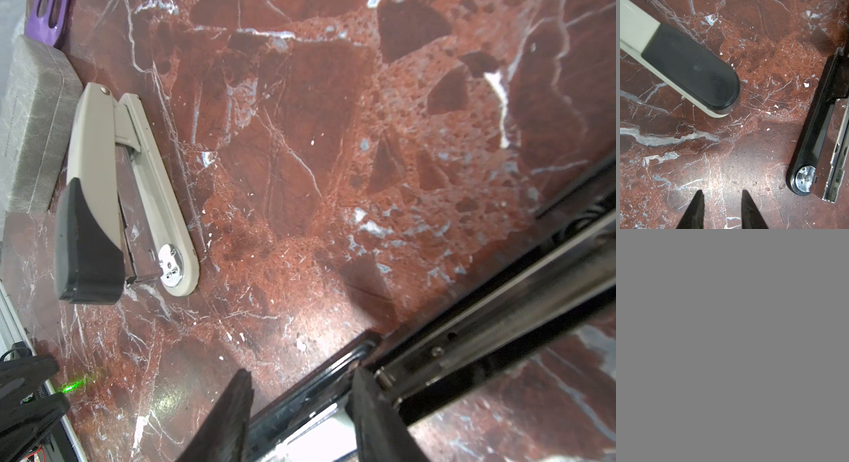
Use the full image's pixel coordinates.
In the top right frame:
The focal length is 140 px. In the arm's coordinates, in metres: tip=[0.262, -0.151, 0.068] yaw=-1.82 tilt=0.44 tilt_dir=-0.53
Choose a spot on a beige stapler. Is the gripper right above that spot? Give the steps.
Beige stapler: pixel (651, 46)
Going straight down, the gripper lands at: (712, 164)
Error right in the picture ≈ -0.043 m
Error up in the picture ≈ 0.092 m
Picture right, in the arm's axes = (cos(yaw), sin(yaw)) = (cos(-1.82), sin(-1.82)) = (-0.247, -0.969)
Picture up, in the arm's axes = (-sin(yaw), cos(yaw)) = (0.969, -0.247)
Move = error right × picture right + error up × picture up = -0.043 × (-0.247, -0.969) + 0.092 × (0.969, -0.247) = (0.100, 0.019) m
Target = tip + move = (0.262, -0.151) + (0.100, 0.019) = (0.362, -0.132) m
Distance to move = √(0.100² + 0.019²) = 0.102 m
Lined up (within 0.02 m)? 0.102 ≥ 0.02, so no
